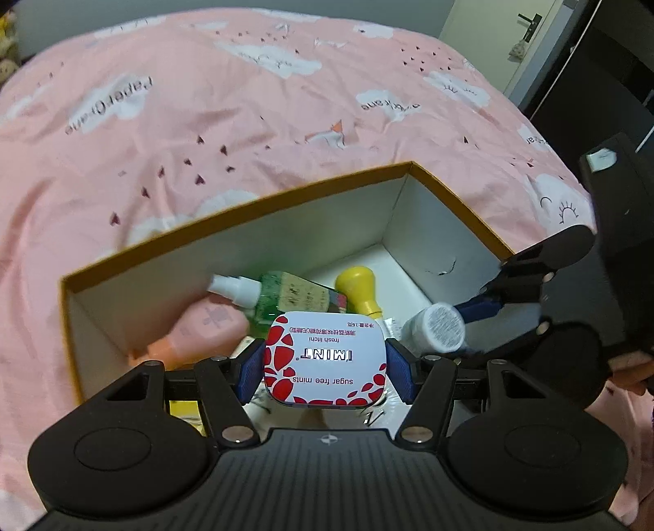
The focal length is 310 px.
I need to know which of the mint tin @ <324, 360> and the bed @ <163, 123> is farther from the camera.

bed

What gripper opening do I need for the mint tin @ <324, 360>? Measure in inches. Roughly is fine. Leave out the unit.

2

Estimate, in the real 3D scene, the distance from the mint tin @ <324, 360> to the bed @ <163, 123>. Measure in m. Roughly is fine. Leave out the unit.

0.41

